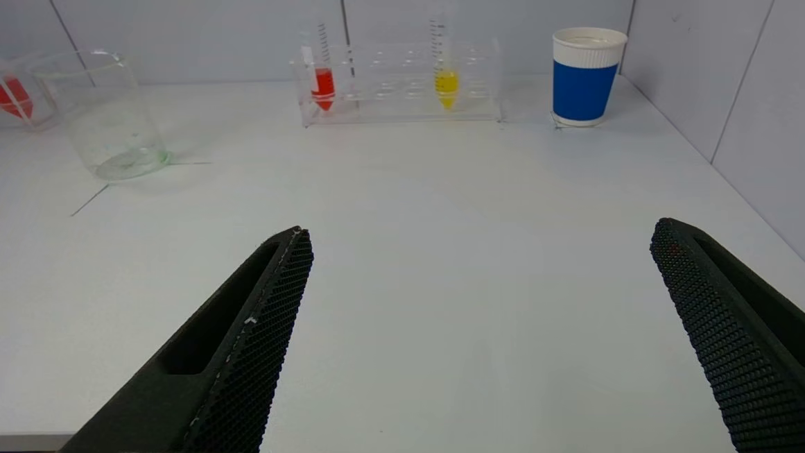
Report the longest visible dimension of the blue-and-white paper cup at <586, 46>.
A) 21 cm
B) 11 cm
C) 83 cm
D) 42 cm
B) 11 cm
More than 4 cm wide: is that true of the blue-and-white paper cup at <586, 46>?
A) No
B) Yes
B) Yes
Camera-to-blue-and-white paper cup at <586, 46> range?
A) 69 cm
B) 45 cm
B) 45 cm
